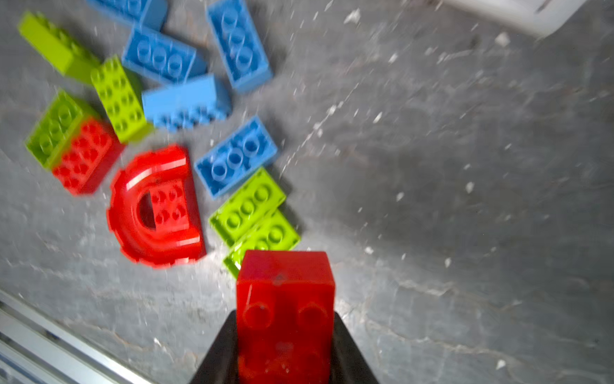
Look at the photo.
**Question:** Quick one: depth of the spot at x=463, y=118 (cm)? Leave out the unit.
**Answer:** 19.3

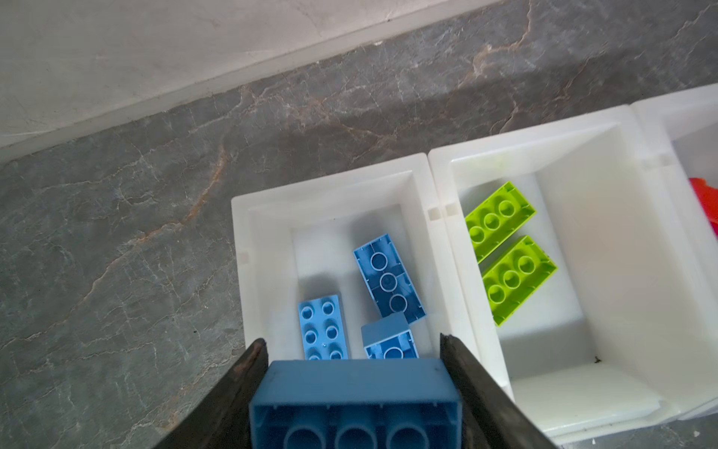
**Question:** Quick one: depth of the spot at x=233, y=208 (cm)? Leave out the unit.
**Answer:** 15.0

